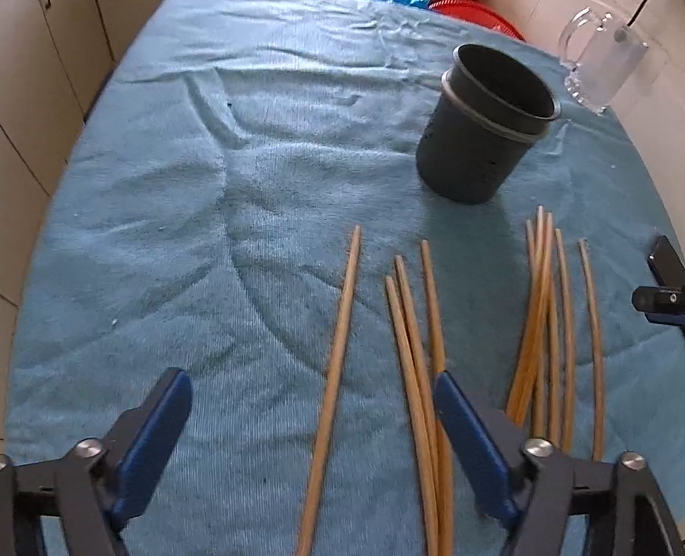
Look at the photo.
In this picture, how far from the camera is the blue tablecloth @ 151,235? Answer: About 21.5 centimetres.
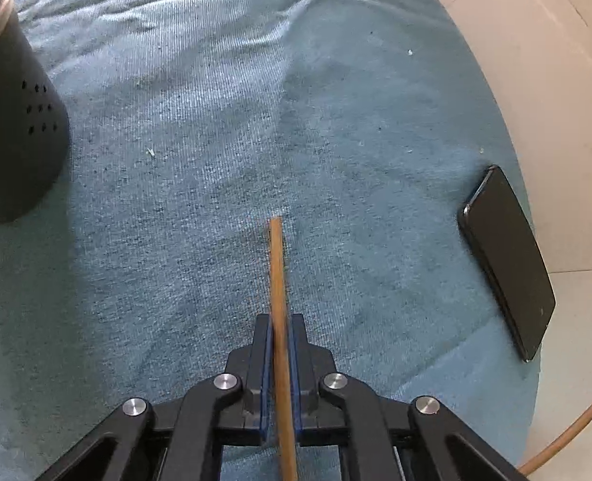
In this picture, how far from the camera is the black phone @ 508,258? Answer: About 18.4 centimetres.
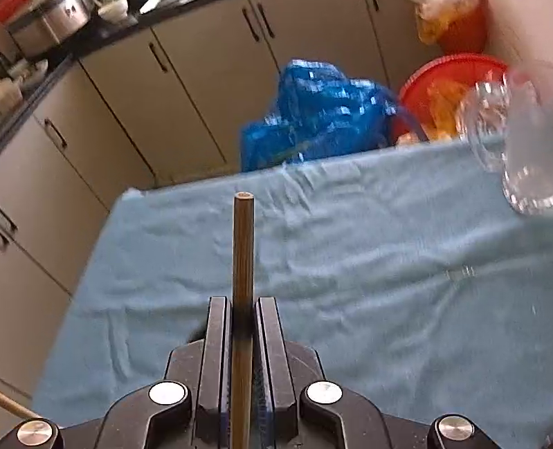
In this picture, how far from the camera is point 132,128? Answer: About 171.9 centimetres.
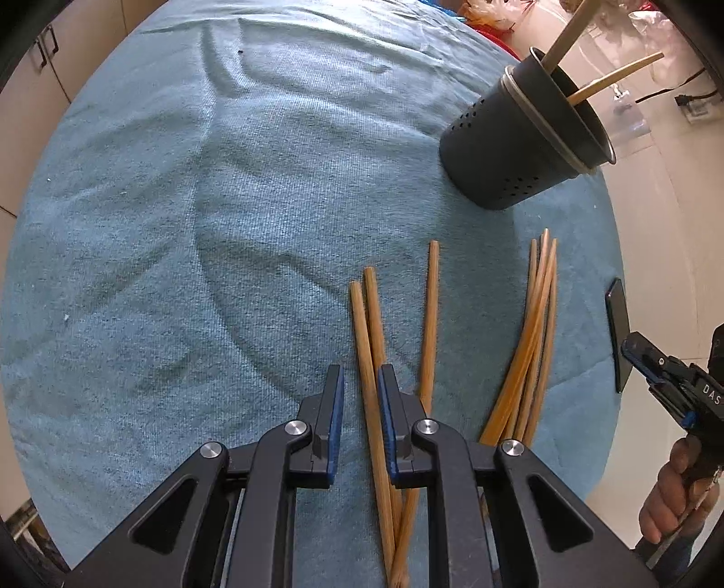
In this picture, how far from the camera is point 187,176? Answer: About 11.4 centimetres.
